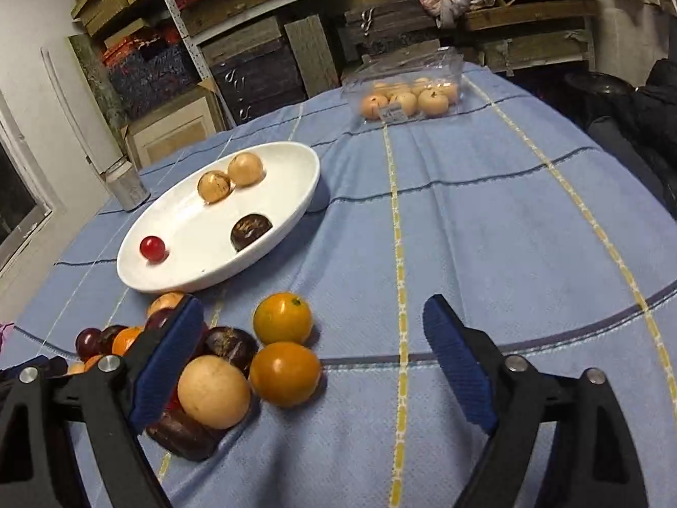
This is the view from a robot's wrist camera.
In this wrist photo, which way must the dark fruit at [88, 337] be shifted sideways to sit at the horizontal centre?
Answer: Right.
Depth check: is the plate at [193, 228] closer to or farther from the camera than the small fruit at [281, 316] is? Answer closer or farther.
Answer: Farther.
To reach the pale round fruit at [244, 171], which is stationary, would the small fruit at [281, 316] move closer to the camera or farther from the camera?
Answer: Farther.
With the small fruit at [281, 316] as the fixed target, is the plate at [193, 228] moved down or up in the image?
Answer: Down.
With respect to the dark fruit at [88, 337], where is the pale round fruit at [244, 171] in depth from the camera: farther or closer?
Answer: Farther.
For the small fruit at [281, 316] to end up at the dark fruit at [88, 337], does it shift right or left?
Answer: Left.
